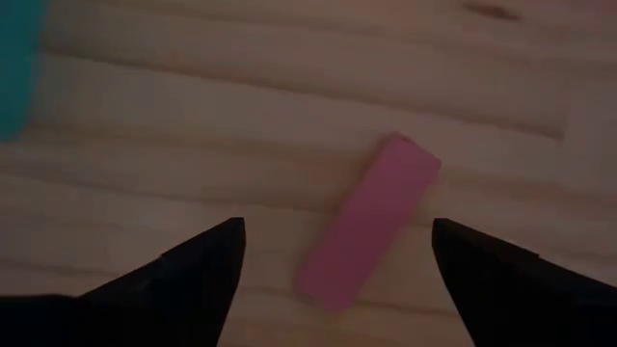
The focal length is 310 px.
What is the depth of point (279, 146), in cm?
14.1
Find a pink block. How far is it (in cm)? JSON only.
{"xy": [371, 234], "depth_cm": 13.6}
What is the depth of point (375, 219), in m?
0.136
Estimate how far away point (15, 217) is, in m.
0.140
